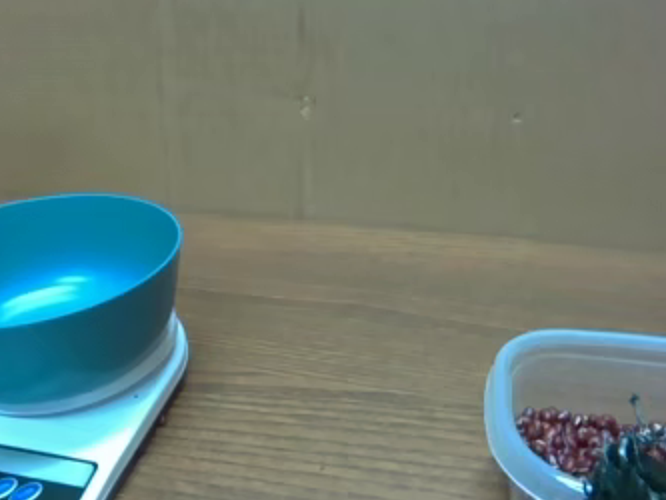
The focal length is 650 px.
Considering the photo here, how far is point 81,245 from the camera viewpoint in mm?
431

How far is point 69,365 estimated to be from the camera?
313 mm

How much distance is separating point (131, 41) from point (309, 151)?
0.205 meters

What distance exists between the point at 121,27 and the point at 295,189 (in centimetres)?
23.2

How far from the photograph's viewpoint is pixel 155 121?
647 mm

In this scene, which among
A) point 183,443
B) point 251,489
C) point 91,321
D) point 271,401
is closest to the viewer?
point 91,321

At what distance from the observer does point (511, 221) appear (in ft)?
2.016

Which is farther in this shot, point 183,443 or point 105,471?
point 183,443

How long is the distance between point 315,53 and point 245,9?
7.6cm

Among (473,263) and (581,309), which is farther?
(473,263)

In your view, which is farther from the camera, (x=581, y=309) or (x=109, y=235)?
(x=581, y=309)

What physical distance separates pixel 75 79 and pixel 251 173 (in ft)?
0.680

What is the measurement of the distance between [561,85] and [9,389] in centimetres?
47.5

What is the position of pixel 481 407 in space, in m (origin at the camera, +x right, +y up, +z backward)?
(0.088, -0.094, -0.401)

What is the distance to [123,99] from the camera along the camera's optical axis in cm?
64.4

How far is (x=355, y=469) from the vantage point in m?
0.353

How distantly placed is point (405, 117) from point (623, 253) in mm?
227

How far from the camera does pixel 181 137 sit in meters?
0.647

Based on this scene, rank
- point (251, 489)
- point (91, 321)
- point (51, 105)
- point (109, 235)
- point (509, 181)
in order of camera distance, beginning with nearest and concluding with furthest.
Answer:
point (91, 321), point (251, 489), point (109, 235), point (509, 181), point (51, 105)

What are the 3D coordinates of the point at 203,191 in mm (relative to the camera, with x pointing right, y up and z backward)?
(-137, 62, -669)

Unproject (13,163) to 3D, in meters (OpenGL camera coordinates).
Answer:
(-0.362, 0.098, -0.704)

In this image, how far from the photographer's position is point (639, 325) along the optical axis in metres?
0.488

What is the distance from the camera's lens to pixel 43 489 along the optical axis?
12.10 inches
